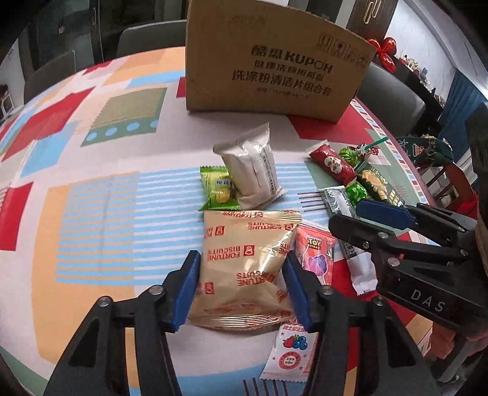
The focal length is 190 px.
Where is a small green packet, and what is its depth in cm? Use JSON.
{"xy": [218, 187], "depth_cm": 14.1}
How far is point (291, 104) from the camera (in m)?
0.219
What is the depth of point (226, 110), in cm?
21.5
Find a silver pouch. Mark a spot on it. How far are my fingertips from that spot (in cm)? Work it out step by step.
Where the fingertips would meet: pixel (241, 256), depth ≈ 13.1 cm
Silver pouch: pixel (252, 166), depth ≈ 12.8 cm
Forward = object depth - fingertip depth = 12.8 - 13.1 = -0.3 cm
Right of the fingertips ≈ 0.8 cm
Down from the fingertips ≈ -6.3 cm
Distance = √(forward² + right² + down²) = √((-0.3)² + 0.8² + (-6.3)²) = 6.4 cm
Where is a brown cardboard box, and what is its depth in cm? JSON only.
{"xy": [274, 64], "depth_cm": 16.2}
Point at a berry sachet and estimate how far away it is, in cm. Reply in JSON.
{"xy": [289, 356], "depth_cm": 9.1}
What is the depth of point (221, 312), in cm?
9.7
